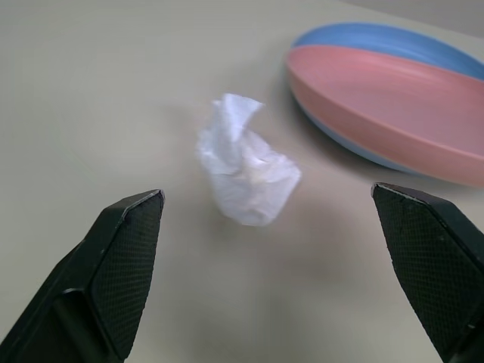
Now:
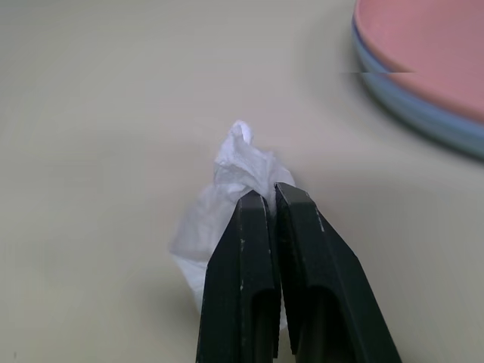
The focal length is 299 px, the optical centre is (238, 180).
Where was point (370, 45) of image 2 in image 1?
[294, 69]
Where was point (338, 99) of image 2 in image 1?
[269, 99]
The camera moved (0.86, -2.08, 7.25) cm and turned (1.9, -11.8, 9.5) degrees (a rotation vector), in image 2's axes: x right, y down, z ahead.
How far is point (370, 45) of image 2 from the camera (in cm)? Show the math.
Match in image 1: (294, 69)
Lens distortion: small
Without the rotation = (294, 69) rotated by (-1.9, 11.8, -9.5) degrees = (340, 61)
Shift in x = 340 - 370 = -30 px
Pixels from centre = 340 - 238 = 102 px
Depth = (focal length · move right - pixels from centre · move ahead) / shift = (299 · 0.86 - 102 · 7.25) / (-30) = (257.14 - 739.5) / (-30) = -482.36 / (-30) = 16.1 cm
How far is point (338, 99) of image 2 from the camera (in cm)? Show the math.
Match in image 1: (269, 99)
Lens distortion: small
Without the rotation = (269, 99) rotated by (-1.9, 11.8, -9.5) degrees = (319, 97)
Shift in x = 319 - 338 = -19 px
Pixels from centre = 319 - 238 = 81 px
Depth = (focal length · move right - pixels from centre · move ahead) / shift = (299 · 0.86 - 81 · 7.25) / (-19) = (257.14 - 587.25) / (-19) = -330.11 / (-19) = 17.4 cm
